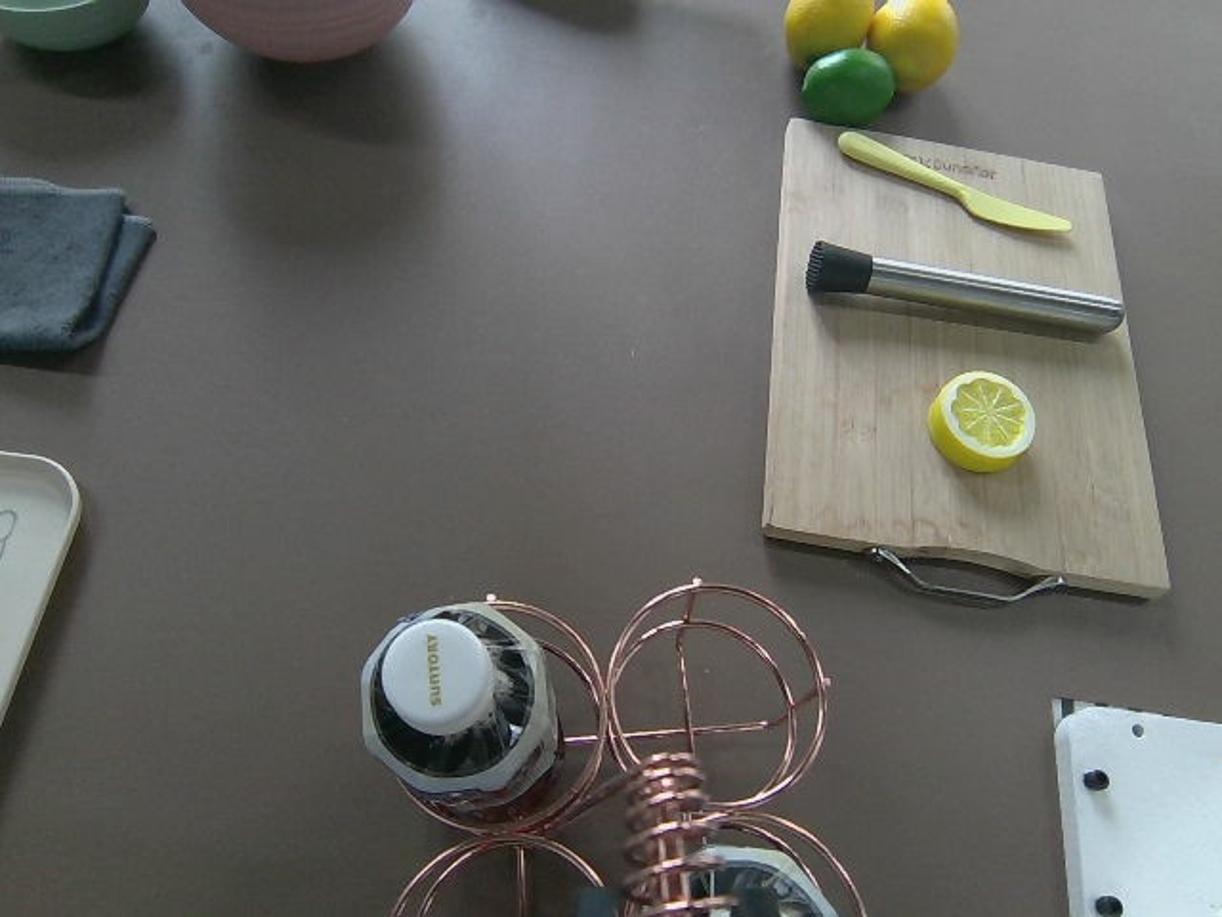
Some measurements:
I'm curious how wide the white cap at 440,673 is. Use centimetres.
3.6
Estimate the distance from the camera to the white cap at 440,673. Use centimetres.
29.7
